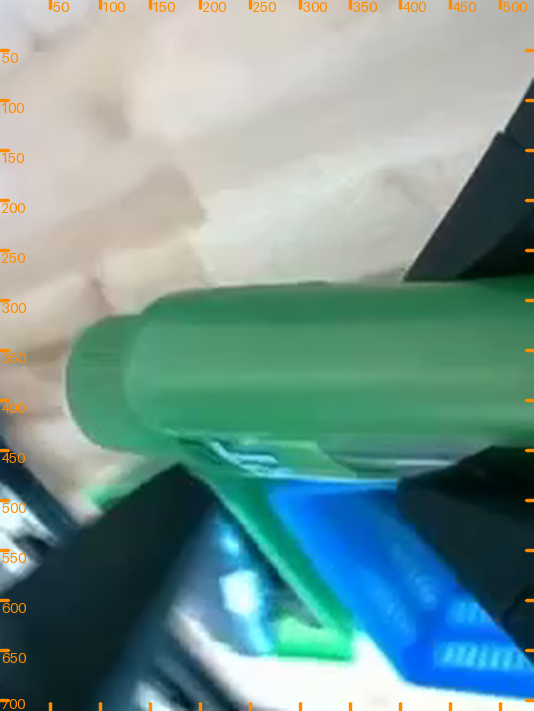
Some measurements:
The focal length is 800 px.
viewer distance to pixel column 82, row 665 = 137 mm
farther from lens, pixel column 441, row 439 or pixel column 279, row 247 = pixel column 279, row 247
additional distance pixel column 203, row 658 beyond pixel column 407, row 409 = 600 mm
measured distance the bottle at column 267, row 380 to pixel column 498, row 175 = 33 mm
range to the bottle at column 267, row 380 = 93 mm
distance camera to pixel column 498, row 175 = 78 mm
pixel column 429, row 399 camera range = 80 mm
